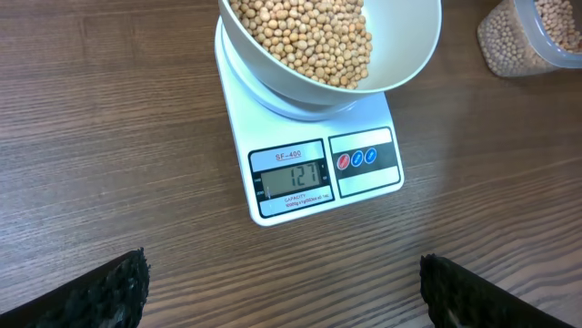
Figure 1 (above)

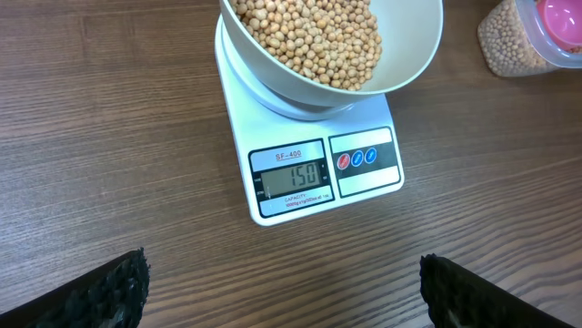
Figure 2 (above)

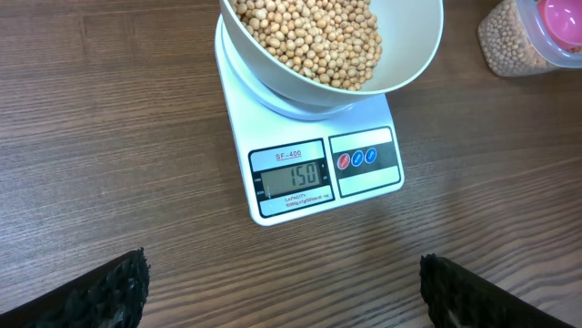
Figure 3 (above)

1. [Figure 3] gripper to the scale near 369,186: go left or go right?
The answer is right.
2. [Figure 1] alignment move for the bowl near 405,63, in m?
Shift it 0.086m right and 0.043m up.
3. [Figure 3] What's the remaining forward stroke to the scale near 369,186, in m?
About 0.165m, forward only.
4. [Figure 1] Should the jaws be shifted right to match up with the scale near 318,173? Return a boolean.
true
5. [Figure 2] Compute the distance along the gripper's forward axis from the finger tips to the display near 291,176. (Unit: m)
Roughly 0.148m ahead of the tips.
